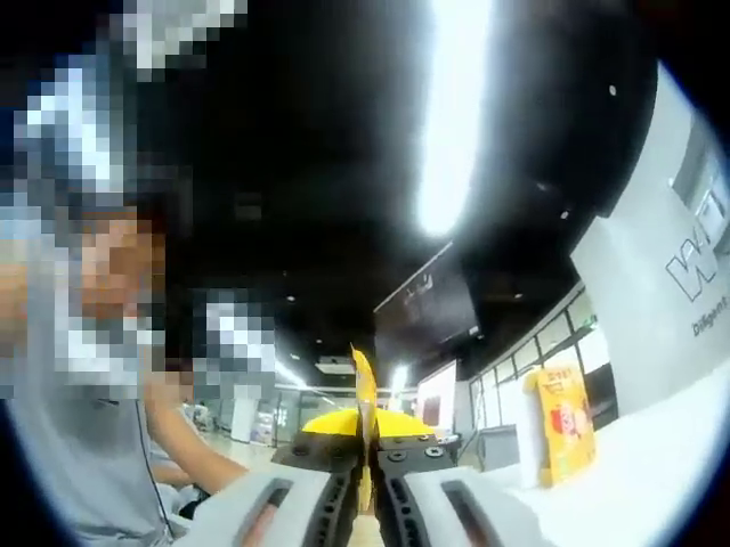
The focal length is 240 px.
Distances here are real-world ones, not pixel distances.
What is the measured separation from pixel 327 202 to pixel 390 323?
4.691 ft

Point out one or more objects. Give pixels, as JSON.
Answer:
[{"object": "yellow carton", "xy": [559, 424]}]

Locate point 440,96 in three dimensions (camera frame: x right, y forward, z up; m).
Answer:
(0.464, 1.112, 1.297)

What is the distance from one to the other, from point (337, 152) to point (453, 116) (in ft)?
3.06

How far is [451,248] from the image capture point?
82.9cm

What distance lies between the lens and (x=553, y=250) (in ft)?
7.64

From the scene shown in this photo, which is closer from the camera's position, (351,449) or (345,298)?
(351,449)

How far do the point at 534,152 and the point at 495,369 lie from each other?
4.40 m

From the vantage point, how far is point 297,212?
2.08 metres

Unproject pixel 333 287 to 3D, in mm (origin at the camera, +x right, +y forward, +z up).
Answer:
(-436, 2879, 78)

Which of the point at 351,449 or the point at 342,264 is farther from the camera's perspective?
the point at 342,264

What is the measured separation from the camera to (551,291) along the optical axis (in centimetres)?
284.8

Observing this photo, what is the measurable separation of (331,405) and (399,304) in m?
4.15

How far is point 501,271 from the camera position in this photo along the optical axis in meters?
2.67

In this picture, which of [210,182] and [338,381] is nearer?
[210,182]

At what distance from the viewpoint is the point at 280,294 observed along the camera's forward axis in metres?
2.94

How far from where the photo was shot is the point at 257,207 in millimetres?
1994

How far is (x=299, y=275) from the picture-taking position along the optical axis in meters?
2.70
